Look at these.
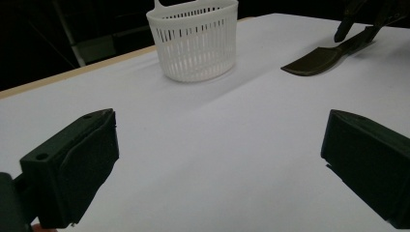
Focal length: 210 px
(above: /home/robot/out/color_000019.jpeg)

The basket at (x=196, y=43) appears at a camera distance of 0.28 m.
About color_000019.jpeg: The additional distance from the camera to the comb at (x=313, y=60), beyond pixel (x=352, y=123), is 0.26 m.
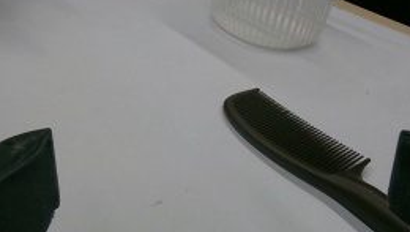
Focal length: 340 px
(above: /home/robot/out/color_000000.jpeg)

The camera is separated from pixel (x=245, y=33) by 0.35 m.
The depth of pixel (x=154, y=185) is 0.20 m.
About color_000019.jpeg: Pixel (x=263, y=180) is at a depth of 0.17 m.
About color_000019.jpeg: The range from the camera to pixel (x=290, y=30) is 0.50 m.
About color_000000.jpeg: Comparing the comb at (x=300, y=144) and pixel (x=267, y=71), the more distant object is pixel (x=267, y=71).
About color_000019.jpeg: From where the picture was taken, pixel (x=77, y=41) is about 1.40 m away.
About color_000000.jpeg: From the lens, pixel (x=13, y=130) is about 0.22 m away.
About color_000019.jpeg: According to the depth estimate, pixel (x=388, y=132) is 0.07 m from the camera.
